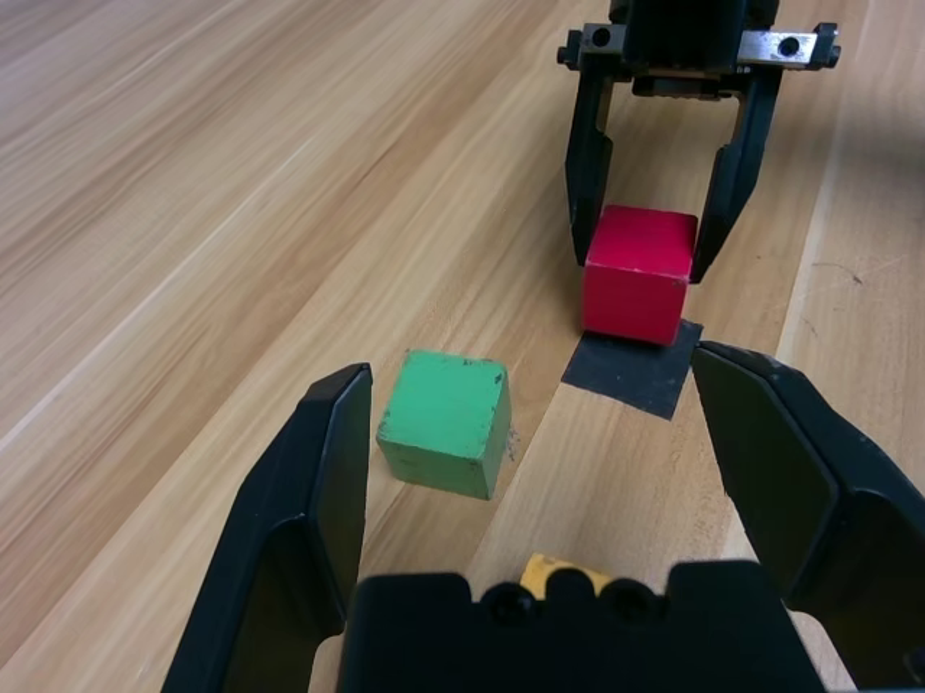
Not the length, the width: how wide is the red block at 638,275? 4.1 cm
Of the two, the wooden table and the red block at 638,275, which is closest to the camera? the red block
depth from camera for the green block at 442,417 20.6 cm
